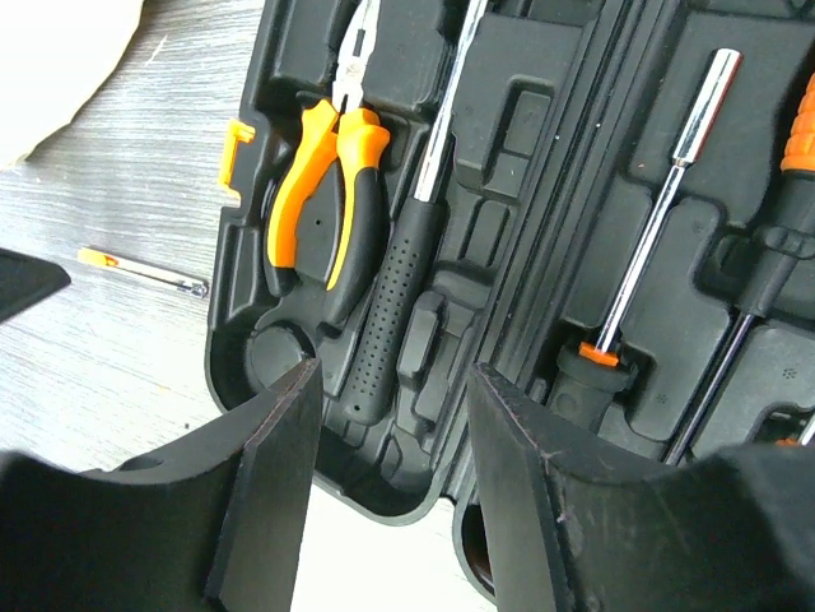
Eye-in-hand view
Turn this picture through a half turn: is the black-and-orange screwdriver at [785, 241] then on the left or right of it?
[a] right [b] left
b
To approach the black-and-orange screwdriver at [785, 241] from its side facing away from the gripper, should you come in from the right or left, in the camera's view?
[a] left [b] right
b
